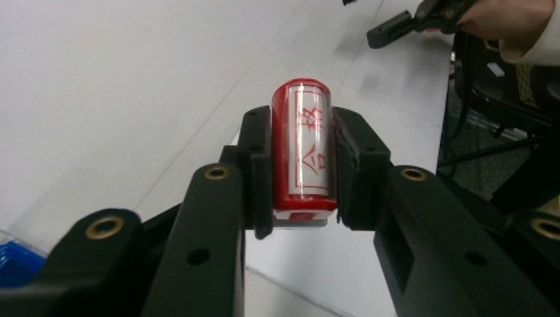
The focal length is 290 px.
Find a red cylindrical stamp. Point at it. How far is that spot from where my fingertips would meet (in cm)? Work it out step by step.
Where the fingertips would meet: pixel (292, 146), depth ≈ 10.8 cm
Red cylindrical stamp: pixel (301, 115), depth ≈ 10.2 cm
Ahead = object depth - fingertip depth = 10.2 - 10.8 = -0.6 cm
Right of the fingertips ≈ 0.3 cm
Down from the fingertips ≈ -1.1 cm
Straight-line distance = √(ahead² + right² + down²) = √((-0.6)² + 0.3² + (-1.1)²) = 1.3 cm
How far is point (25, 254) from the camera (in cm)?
16.0
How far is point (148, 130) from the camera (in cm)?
23.6
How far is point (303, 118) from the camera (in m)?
0.10
